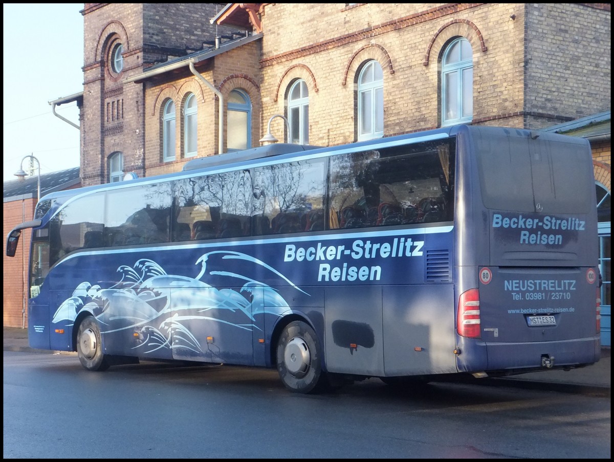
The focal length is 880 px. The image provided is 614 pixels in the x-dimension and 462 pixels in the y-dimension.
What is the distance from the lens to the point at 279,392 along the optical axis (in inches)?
487

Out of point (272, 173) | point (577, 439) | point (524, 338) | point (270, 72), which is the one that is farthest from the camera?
point (270, 72)

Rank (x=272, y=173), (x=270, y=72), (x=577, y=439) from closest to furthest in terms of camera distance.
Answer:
(x=577, y=439) < (x=272, y=173) < (x=270, y=72)

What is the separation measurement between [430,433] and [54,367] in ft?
34.2

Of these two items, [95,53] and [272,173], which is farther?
[95,53]

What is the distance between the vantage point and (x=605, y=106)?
19.8 meters

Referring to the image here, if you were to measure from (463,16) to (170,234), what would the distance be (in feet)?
29.5

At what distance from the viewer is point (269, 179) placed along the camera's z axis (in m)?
12.7

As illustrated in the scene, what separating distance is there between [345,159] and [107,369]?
745 centimetres

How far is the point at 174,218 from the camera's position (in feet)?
46.6

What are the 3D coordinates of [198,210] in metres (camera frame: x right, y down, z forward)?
(-1.70, -0.33, 13.77)

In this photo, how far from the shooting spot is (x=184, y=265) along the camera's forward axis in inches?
550

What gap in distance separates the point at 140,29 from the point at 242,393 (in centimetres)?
1975

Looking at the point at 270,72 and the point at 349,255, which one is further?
the point at 270,72

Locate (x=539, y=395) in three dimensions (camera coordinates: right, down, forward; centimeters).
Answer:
(308, 219, 1171)

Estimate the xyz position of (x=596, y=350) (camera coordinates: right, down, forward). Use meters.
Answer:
(3.55, 1.47, 10.80)

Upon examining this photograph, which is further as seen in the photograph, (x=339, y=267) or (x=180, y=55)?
(x=180, y=55)

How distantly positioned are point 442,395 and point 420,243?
107 inches

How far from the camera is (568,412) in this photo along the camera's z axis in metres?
10.1

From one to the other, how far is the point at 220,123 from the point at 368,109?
5024 millimetres

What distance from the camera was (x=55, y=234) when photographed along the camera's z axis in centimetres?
1722

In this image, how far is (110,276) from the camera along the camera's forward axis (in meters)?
15.7

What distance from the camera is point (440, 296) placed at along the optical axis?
10.1 m
